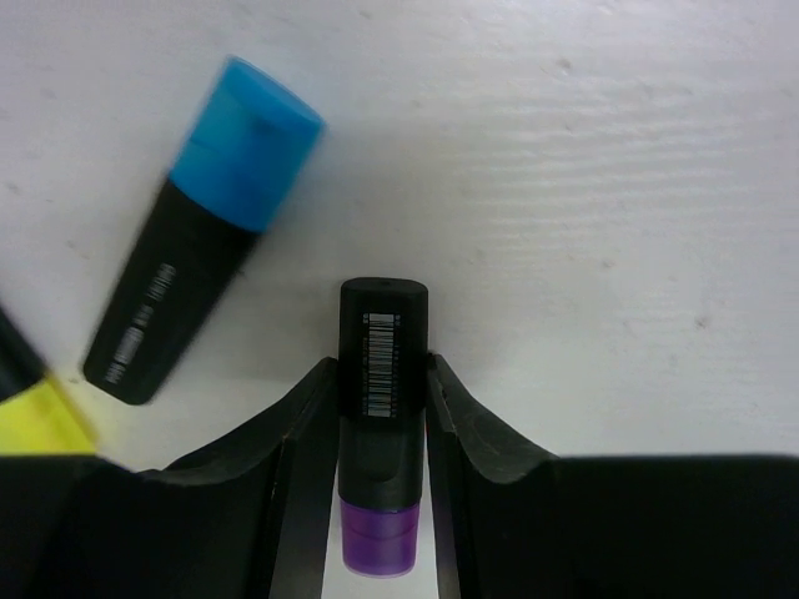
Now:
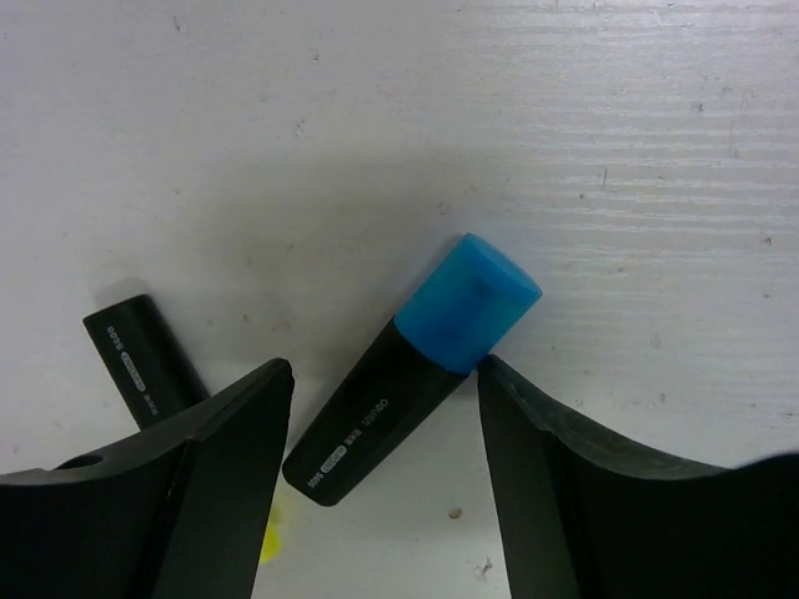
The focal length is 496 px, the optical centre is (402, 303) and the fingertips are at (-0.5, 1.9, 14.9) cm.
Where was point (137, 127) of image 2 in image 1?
out of view
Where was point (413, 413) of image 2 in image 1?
[206, 280]
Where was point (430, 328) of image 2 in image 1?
[209, 177]
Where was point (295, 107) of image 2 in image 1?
out of view
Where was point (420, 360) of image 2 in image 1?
[200, 213]
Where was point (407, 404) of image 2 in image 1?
[198, 271]
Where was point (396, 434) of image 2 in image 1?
[192, 309]
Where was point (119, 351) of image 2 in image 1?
out of view
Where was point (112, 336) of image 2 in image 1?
out of view
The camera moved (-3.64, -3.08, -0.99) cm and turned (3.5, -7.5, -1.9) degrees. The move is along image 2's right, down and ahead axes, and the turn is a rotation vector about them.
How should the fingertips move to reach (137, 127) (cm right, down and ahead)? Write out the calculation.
Match in image 1: out of view, so can't triangulate
Estimated depth ≈ 14.0 cm
Right of the camera = (x - centre x) · depth / focal length = (137 - 402) · 14.0 / 496 = -7.5 cm
Down from the camera = (y - centre y) · depth / focal length = (127 - 303) · 14.0 / 496 = -5.0 cm
From the fingertips = (right, down, depth) - fingertips = (-7.5, -5.0, 14.0) - (-0.5, 1.9, 14.9) = (-7.0, -6.9, -0.9) cm
Would closing now pinch that exact spot? no
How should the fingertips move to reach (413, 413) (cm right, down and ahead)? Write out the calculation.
Match in image 1: (206, 280)
Lens distortion: small
With the camera's turn undone = (206, 280) rotated by (-3.5, 7.5, 1.9) degrees = (278, 306)
Disparity in x = 278 - 413 = -135 px
Pixels from centre = 278 - 402 = -124 px
Depth = (focal length · move right - pixels from centre · move ahead) / disparity = (496 · (-3.64) - (-124) · (-0.99)) / (-135) = (-1805.44 - 122.76) / (-135) = -1928.2 / (-135) = 14.3 cm
Right of the camera = (x - centre x) · depth / focal length = (413 - 402) · 14.3 / 496 = 0.3 cm
Down from the camera = (y - centre y) · depth / focal length = (413 - 303) · 14.3 / 496 = 3.2 cm
From the fingertips = (right, down, depth) - fingertips = (0.3, 3.2, 14.3) - (-0.5, 1.9, 14.9) = (0.8, 1.3, -0.6) cm
Would closing now pinch that exact spot? yes
